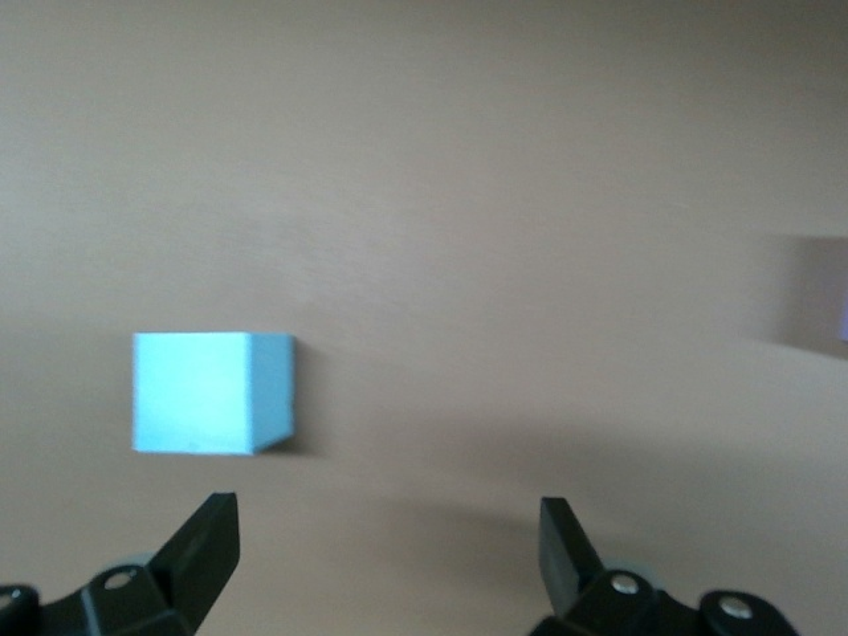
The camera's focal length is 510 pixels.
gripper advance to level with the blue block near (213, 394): 88 mm
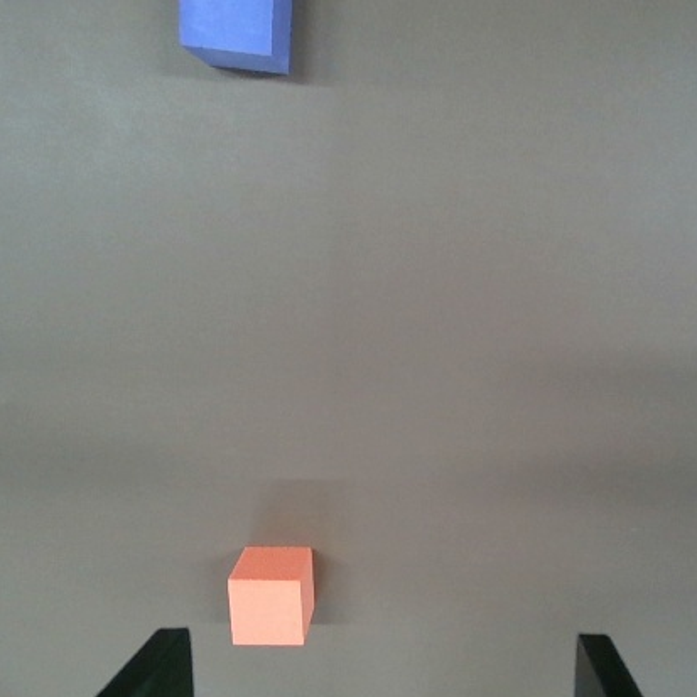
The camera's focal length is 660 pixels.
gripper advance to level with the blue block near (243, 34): 290 mm
